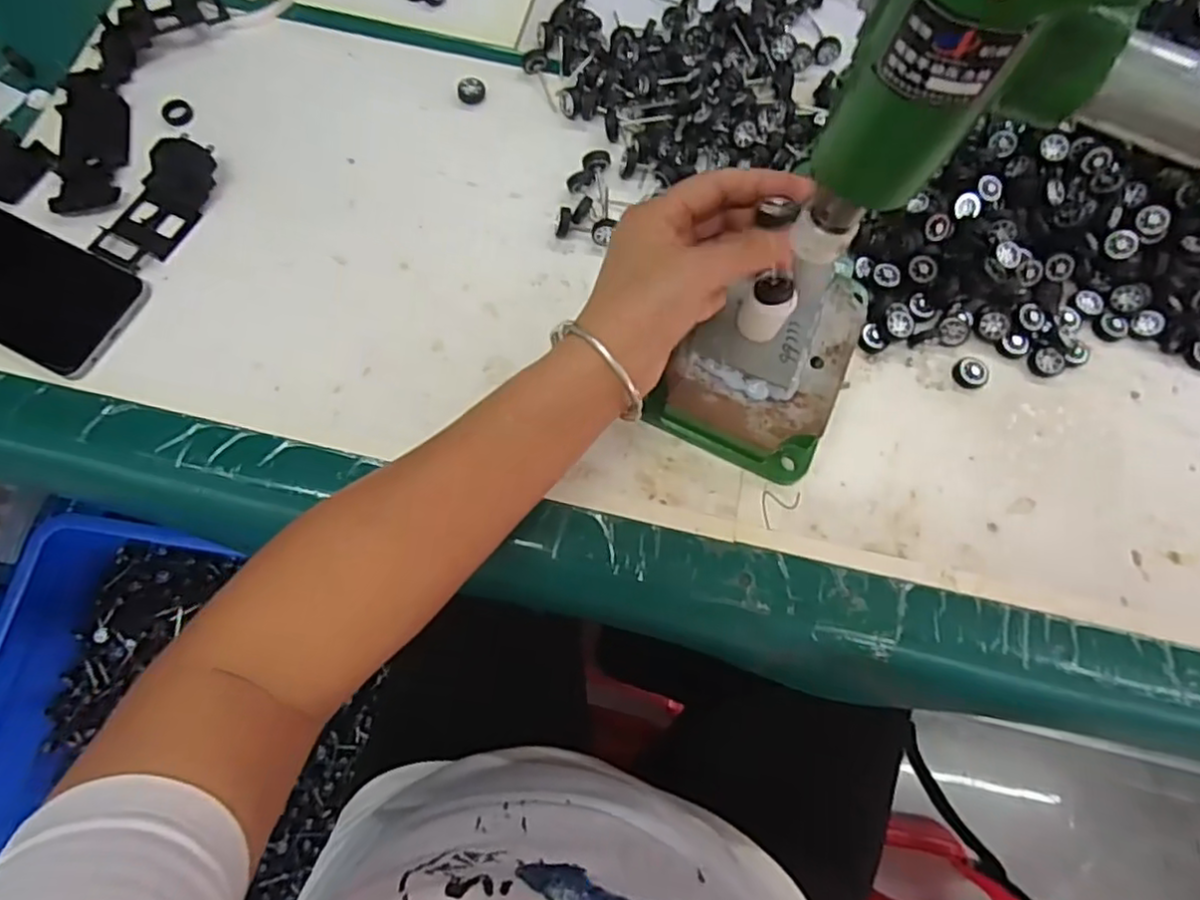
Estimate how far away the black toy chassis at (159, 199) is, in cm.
43.6
